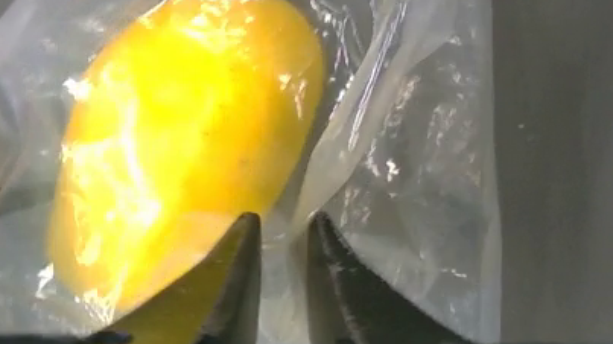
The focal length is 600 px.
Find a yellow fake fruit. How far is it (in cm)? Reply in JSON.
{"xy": [192, 119], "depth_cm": 14.0}
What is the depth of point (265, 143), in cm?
14.5
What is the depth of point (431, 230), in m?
0.162
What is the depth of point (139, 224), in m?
0.146
